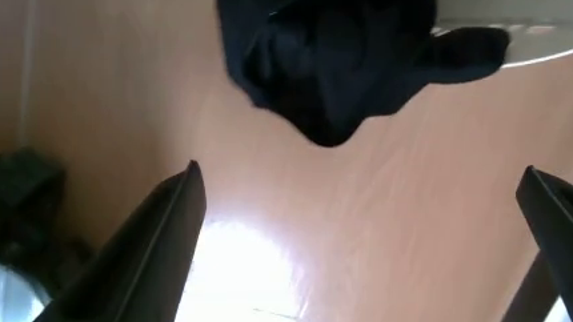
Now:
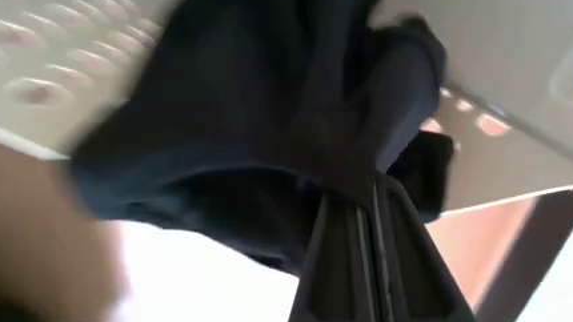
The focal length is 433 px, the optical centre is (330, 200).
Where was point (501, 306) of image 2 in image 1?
[535, 293]
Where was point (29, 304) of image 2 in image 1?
[89, 249]
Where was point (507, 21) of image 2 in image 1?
out of view
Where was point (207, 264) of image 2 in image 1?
[257, 224]
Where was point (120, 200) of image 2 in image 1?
[258, 27]
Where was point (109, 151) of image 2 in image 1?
out of view
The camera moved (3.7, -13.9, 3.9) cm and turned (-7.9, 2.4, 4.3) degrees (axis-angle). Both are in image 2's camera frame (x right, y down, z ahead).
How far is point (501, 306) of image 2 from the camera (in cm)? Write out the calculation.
In image 1: (535, 293)
Lens distortion: small
With the camera's turn undone = (535, 293) rotated by (7.9, -2.4, -4.3) degrees = (514, 217)
Shift in y = 217 − 306 = -89 px
Pixels from centre = 217 − 200 = 17 px
Depth = (focal length × move down − pixels from centre × move ahead) ÷ shift = (433 × (-13.9) − 17 × 3.9) ÷ (-89) = (-6018.7 − 66.3) ÷ (-89) = -6085 ÷ (-89) = 68.4 cm
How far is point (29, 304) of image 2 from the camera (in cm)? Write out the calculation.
In image 1: (89, 249)
Lens distortion: small
With the camera's turn undone = (89, 249) rotated by (7.9, -2.4, -4.3) degrees = (69, 208)
Shift in y = 208 − 304 = -96 px
Pixels from centre = 208 − 200 = 8 px
Depth = (focal length × move down − pixels from centre × move ahead) ÷ shift = (433 × (-13.9) − 8 × 3.9) ÷ (-96) = (-6018.7 − 31.2) ÷ (-96) = -6049.9 ÷ (-96) = 63.0 cm
